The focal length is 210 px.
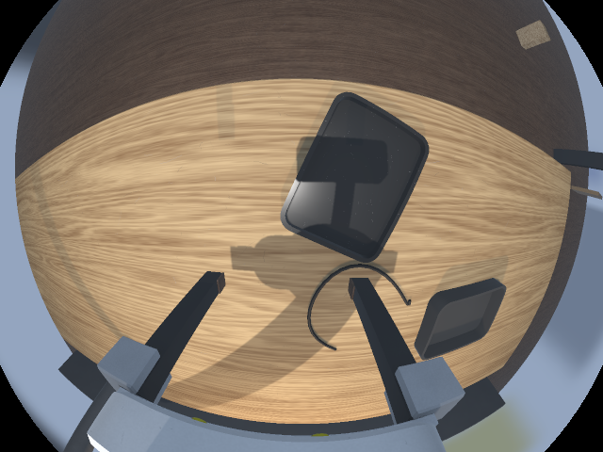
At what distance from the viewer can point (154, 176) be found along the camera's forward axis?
208 mm

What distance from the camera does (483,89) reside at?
0.729 metres

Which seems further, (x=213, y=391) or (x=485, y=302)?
(x=213, y=391)

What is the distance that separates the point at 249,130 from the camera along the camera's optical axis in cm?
19.8

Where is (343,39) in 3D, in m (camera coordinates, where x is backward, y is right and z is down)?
(-0.710, 0.207, -0.924)

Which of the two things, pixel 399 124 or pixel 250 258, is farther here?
pixel 250 258

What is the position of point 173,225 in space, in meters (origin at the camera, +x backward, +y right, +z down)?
(-0.224, -0.159, -0.001)

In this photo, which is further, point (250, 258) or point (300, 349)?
point (300, 349)

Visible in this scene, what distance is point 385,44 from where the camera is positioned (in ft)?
2.323

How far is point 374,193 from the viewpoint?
0.698ft

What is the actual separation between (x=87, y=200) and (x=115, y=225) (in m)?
0.093

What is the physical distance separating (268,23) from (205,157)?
1.072 metres

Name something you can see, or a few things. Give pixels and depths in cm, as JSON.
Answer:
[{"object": "tray", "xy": [355, 179], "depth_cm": 20.9}]

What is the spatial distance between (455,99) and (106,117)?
2.106 meters

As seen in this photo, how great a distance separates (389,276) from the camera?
0.794 ft

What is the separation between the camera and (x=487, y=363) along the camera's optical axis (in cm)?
33.4

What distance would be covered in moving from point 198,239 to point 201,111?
0.498ft

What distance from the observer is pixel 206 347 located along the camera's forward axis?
27.7 cm
